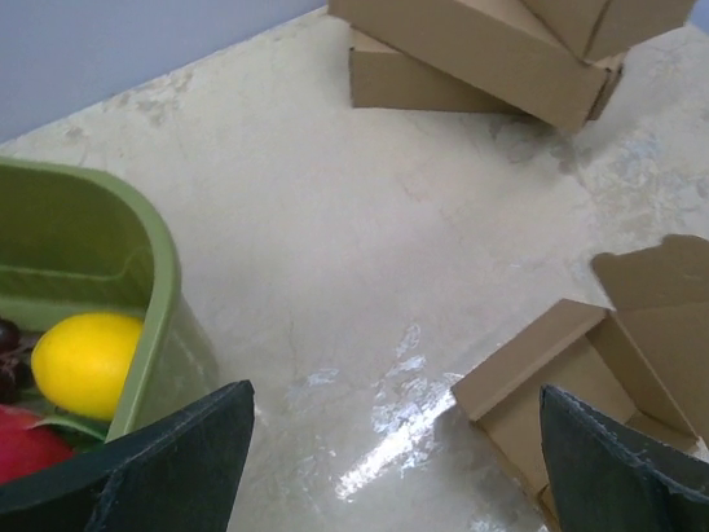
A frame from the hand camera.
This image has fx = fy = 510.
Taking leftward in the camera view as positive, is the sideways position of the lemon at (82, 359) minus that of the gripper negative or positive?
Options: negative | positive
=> positive
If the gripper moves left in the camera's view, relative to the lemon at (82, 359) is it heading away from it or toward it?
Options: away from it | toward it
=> toward it
